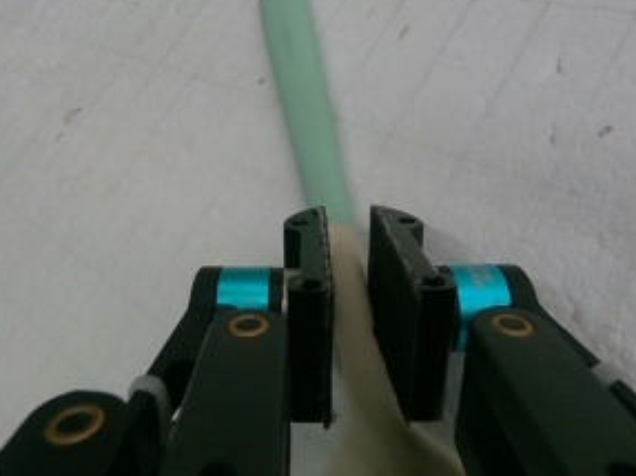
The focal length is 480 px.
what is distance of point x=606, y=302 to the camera ~9.1 cm
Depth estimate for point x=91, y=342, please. ~13.2 cm
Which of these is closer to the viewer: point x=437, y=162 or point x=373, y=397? point x=373, y=397
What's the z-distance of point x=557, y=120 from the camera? ~10.8 cm
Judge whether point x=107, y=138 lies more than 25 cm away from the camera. no
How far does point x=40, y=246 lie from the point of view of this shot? ~15.7 cm
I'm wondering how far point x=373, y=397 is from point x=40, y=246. ~12.7 cm
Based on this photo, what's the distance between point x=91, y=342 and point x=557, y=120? ~13.1 cm
